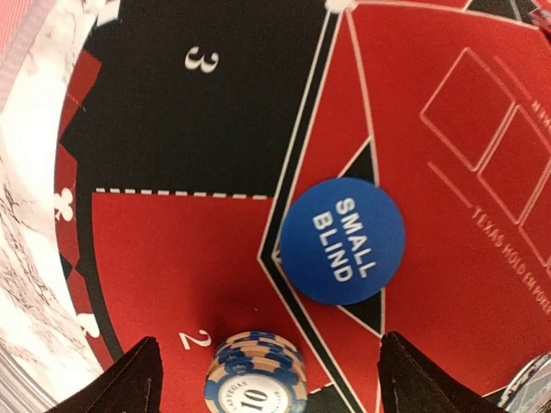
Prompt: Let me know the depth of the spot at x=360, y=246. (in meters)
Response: About 0.107 m

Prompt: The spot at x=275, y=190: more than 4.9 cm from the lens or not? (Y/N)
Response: Y

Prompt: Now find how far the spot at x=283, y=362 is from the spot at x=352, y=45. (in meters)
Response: About 0.125 m

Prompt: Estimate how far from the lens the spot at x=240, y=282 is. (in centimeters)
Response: About 11.4 cm

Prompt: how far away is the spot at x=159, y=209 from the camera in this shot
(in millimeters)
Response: About 113 mm

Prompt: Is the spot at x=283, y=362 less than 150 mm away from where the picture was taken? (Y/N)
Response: Y

